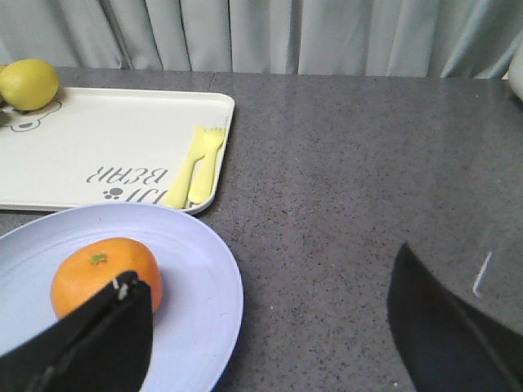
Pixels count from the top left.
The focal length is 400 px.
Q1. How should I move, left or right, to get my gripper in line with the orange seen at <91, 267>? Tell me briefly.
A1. To line up with the orange seen at <91, 267>, the gripper must shift left.

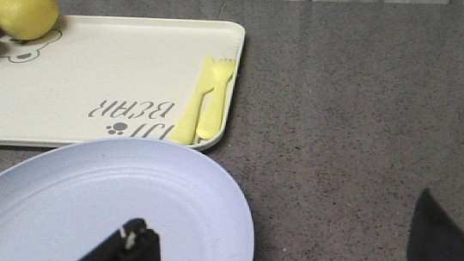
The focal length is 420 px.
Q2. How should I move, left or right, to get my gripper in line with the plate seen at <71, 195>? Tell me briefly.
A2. To line up with the plate seen at <71, 195>, the gripper must shift left.

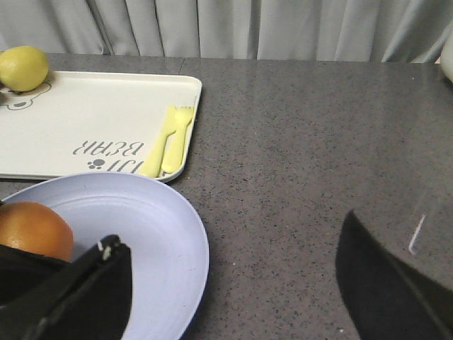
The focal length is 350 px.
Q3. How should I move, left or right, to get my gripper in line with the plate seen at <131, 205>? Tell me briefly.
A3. To line up with the plate seen at <131, 205>, the gripper must shift left.

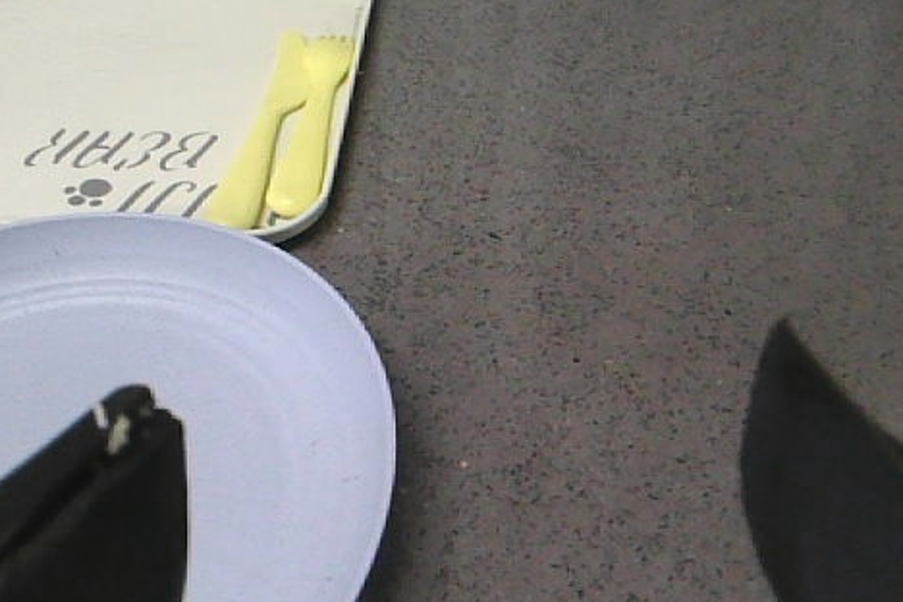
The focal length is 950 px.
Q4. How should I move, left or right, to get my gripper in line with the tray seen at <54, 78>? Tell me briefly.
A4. To line up with the tray seen at <54, 78>, the gripper must shift left.

